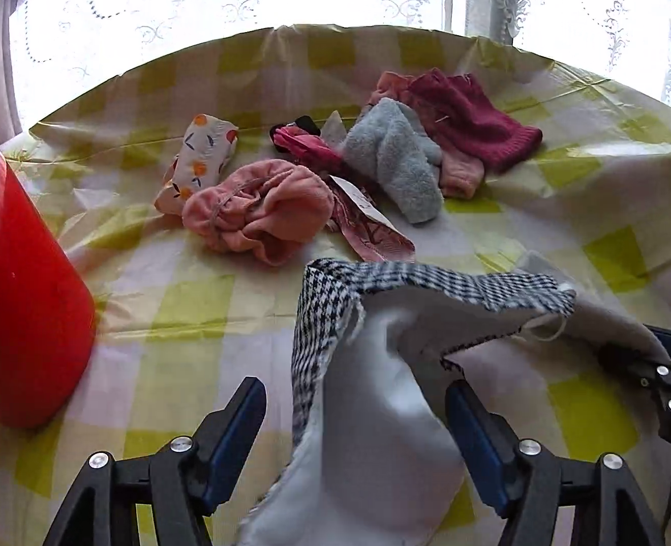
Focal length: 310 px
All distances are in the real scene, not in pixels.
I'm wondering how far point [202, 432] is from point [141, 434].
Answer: Around 0.088 meters, point to point.
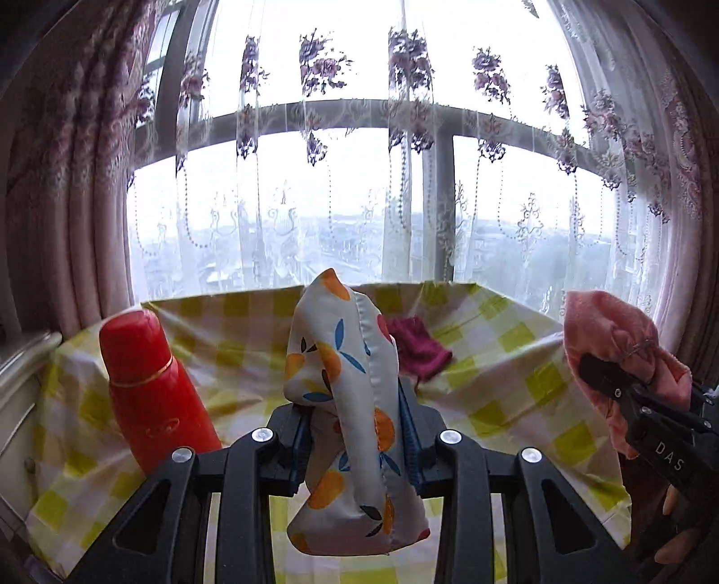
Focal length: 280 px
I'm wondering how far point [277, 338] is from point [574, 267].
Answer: Around 0.825 meters, point to point.
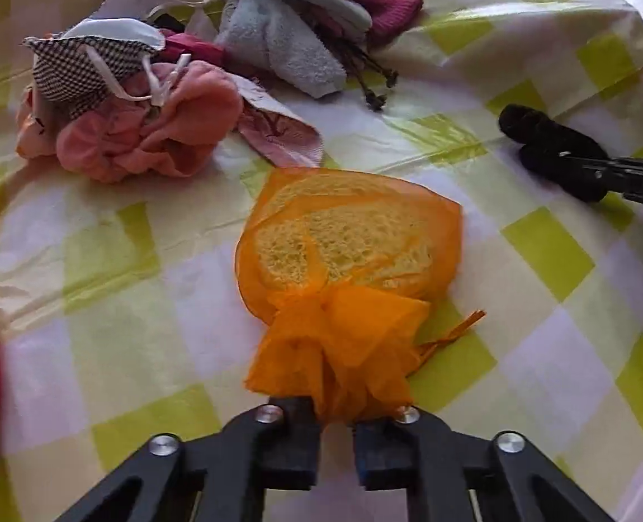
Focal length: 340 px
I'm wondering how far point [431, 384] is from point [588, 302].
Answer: Around 0.115 meters, point to point.
